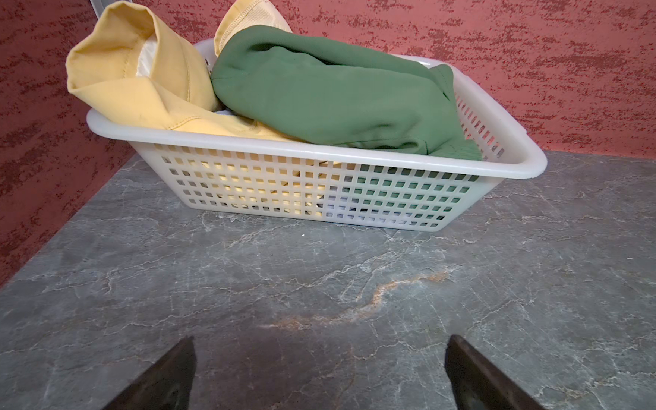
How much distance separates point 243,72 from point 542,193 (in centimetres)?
40.3

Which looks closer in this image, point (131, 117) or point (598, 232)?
point (131, 117)

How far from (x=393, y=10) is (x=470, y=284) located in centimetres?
33.0

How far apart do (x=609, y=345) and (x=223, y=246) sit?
336 mm

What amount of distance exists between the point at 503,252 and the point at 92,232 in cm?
41.2

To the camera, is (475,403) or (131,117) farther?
(131,117)

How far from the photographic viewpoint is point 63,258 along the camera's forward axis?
0.700 ft

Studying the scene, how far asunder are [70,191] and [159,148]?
22.7 cm

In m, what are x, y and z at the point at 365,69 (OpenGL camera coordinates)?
(0.033, 0.113, -0.226)

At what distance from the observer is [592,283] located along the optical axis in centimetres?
25.0

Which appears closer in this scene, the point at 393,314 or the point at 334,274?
the point at 393,314

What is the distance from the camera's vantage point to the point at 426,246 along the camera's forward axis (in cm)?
26.2

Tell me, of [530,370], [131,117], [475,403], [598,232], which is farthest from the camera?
[598,232]

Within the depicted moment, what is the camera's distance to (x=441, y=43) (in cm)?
36.2

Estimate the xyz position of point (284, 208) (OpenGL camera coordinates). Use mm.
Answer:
(-43, -3, -246)

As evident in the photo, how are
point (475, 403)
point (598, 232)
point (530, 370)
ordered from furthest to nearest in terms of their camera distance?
1. point (598, 232)
2. point (530, 370)
3. point (475, 403)

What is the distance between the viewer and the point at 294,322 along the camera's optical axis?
19.7cm

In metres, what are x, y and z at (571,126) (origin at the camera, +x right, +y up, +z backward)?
(0.415, 0.126, -0.441)

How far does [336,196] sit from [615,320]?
0.263 metres

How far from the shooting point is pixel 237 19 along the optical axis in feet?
0.984

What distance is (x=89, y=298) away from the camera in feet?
0.631

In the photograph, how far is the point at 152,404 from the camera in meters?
0.070

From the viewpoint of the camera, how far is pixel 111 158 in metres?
0.360
